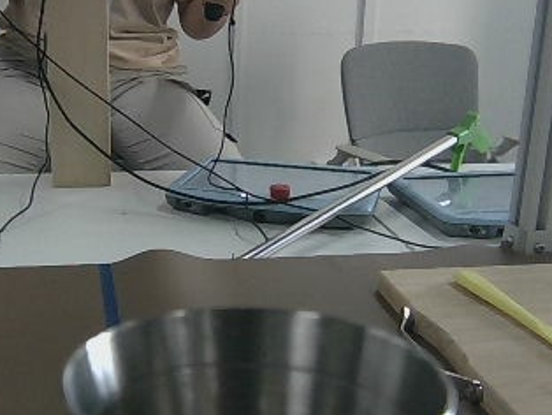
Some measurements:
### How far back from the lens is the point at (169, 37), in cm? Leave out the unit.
174.0

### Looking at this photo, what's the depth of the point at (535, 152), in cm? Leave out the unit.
73.6

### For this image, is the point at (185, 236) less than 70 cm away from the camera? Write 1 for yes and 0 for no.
0

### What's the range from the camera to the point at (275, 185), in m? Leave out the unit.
1.151

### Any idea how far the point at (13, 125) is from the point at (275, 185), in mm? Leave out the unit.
599

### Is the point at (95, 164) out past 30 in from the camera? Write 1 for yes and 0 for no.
1

